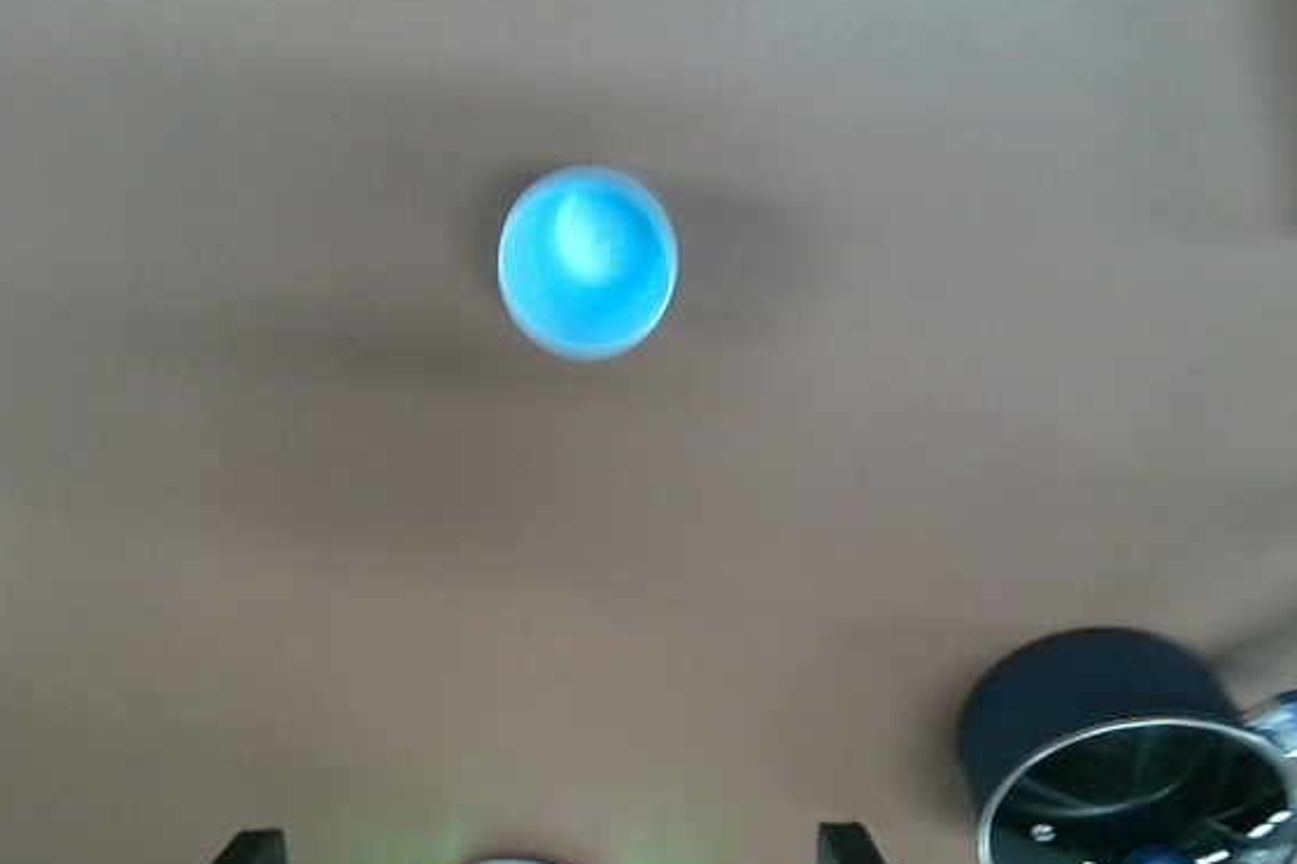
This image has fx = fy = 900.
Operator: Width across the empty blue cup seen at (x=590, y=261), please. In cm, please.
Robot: Probably around 8.5 cm.
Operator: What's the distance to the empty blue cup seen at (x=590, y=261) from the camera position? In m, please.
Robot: The empty blue cup seen at (x=590, y=261) sits about 0.449 m away.
